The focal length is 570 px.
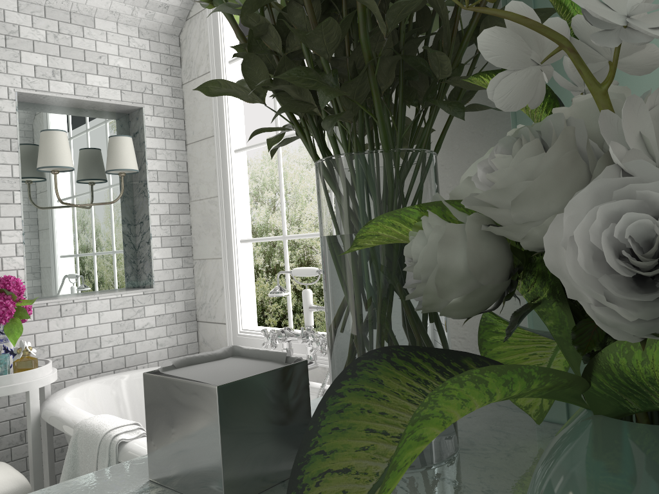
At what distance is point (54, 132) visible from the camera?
9.74 feet

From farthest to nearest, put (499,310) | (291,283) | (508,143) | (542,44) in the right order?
1. (291,283)
2. (499,310)
3. (508,143)
4. (542,44)

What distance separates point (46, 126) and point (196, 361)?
3064 mm

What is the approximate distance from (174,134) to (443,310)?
3411 millimetres

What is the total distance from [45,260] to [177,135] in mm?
1068

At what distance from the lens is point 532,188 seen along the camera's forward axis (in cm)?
31

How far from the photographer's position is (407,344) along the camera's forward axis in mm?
541

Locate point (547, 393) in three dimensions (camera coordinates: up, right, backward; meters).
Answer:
(-0.11, 0.13, -0.35)

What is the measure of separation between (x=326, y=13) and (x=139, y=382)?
2803mm

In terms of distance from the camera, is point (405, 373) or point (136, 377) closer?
point (405, 373)

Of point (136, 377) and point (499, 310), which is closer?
point (499, 310)

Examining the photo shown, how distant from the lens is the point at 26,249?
3.09 m

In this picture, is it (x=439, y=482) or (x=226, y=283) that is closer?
(x=439, y=482)

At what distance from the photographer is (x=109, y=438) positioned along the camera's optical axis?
186cm

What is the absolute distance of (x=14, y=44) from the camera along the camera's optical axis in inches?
116

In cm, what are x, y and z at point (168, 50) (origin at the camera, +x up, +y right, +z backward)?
(108, -101, -357)

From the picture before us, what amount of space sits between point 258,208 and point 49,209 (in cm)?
824

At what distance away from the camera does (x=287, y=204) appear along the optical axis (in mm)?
10771

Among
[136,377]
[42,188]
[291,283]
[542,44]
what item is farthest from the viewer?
[291,283]

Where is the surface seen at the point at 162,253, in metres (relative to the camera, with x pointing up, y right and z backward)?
(-0.19, -1.01, -3.44)

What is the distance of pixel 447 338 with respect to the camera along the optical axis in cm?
57

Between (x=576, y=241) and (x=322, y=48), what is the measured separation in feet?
1.01

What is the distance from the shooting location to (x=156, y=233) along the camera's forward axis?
3.43 m
